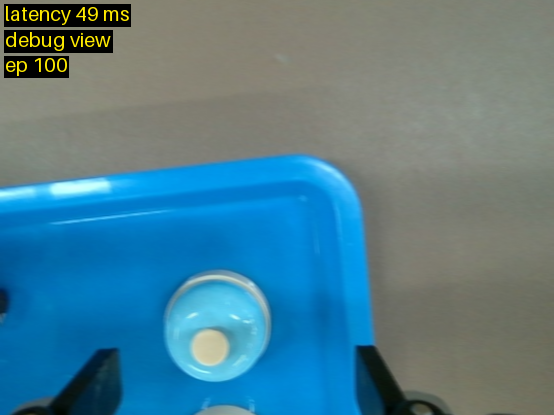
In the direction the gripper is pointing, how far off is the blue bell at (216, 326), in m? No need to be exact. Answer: Something like 0.05m.
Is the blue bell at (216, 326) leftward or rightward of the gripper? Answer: Hmm, left.
